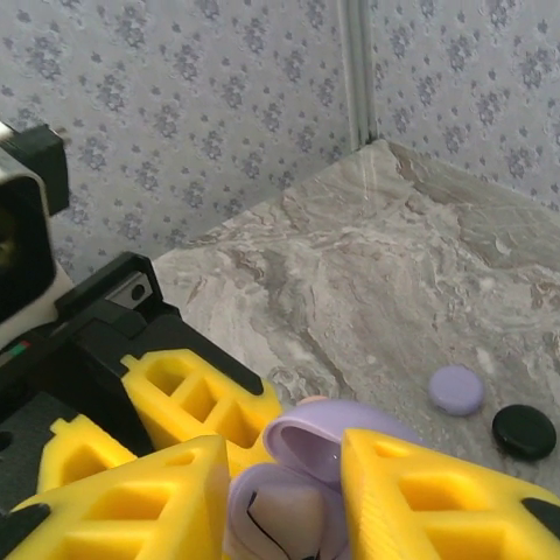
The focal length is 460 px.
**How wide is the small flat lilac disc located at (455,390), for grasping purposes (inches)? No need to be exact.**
2 in

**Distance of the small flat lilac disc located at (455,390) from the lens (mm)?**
424 mm

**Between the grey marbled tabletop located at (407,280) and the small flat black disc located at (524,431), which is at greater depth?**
the grey marbled tabletop

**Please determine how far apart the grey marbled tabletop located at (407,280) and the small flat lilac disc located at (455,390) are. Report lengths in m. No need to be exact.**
0.17 m

